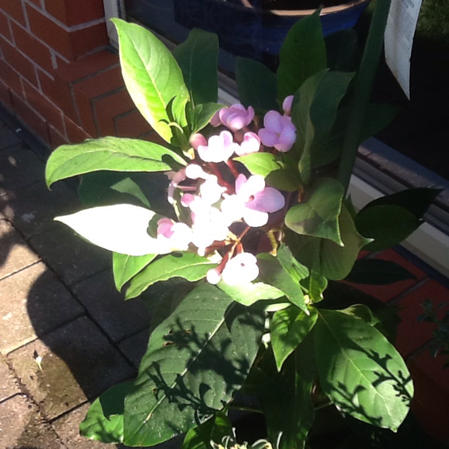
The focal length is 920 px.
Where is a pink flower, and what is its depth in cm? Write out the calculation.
Location: (252, 201)
Endpoints: (220, 206), (283, 195)
Size in pixels = sqrt((283 - 220)**2 + (206 - 195)**2) = 64 px
True size ~ 4.9 cm
Depth = focal length * true size / size in pixels = 920 * 4.9 / 64 = 70.4 cm
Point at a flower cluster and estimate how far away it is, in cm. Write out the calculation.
Location: (227, 191)
Endpoints: (207, 278), (252, 108)
Size in pixels = sqrt((252 - 207)**2 + (278 - 108)**2) = 176 px
True size ~ 13.9 cm
Depth = focal length * true size / size in pixels = 920 * 13.9 / 176 = 72.7 cm
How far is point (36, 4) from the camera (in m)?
1.444
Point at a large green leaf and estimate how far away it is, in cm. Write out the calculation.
Location: (191, 365)
Endpoints: (132, 445), (237, 303)
Size in pixels = sqrt((237 - 132)**2 + (445 - 303)**2) = 177 px
True size ~ 15.3 cm
Depth = focal length * true size / size in pixels = 920 * 15.3 / 177 = 79.5 cm
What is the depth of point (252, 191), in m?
0.707
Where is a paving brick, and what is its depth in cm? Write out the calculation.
Location: (70, 367)
Endpoints: (21, 378), (119, 354)
Size in pixels = sqrt((119 - 21)**2 + (378 - 354)**2) = 101 px
True size ~ 14.0 cm
Depth = focal length * true size / size in pixels = 920 * 14.0 / 101 = 127.5 cm
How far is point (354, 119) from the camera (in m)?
0.739
